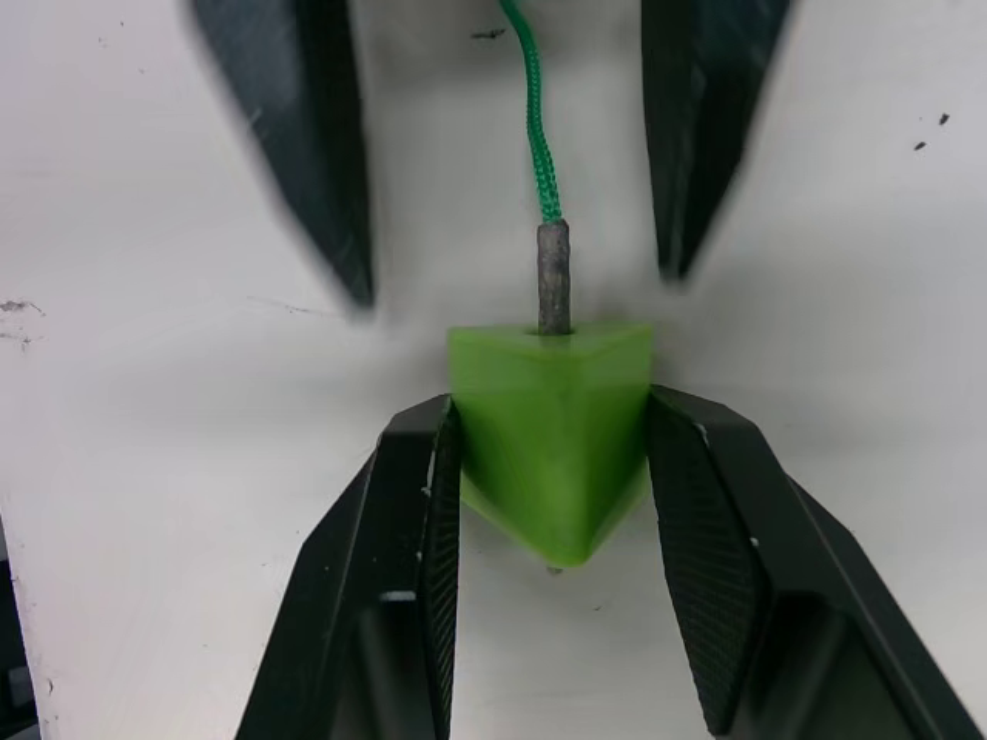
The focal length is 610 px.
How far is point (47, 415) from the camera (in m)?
0.10
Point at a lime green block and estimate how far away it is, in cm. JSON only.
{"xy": [549, 407], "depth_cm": 7.6}
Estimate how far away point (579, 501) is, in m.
0.08
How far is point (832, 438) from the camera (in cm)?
9.8
